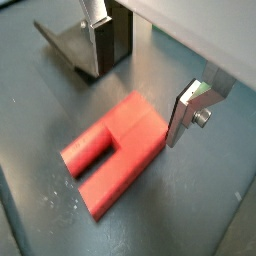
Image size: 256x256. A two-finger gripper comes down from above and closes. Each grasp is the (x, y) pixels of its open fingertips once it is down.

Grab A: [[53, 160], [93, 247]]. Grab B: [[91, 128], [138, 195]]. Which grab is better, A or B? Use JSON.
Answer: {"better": "B", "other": "slips"}

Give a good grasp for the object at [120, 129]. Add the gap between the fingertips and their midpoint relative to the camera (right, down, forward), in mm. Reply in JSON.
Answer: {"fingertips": [[69, 143], [125, 217]], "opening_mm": 89, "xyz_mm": [-32, 37, 163]}

